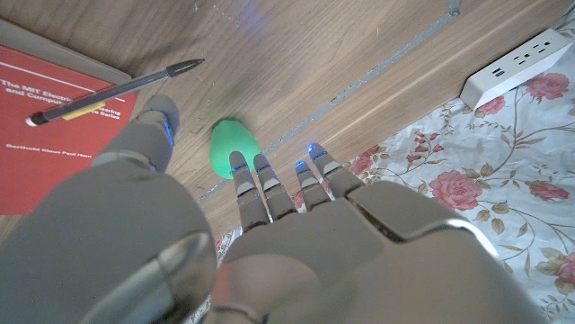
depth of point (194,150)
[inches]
12.6
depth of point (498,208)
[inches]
14.3
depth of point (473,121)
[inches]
17.5
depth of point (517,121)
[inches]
16.1
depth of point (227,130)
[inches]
10.5
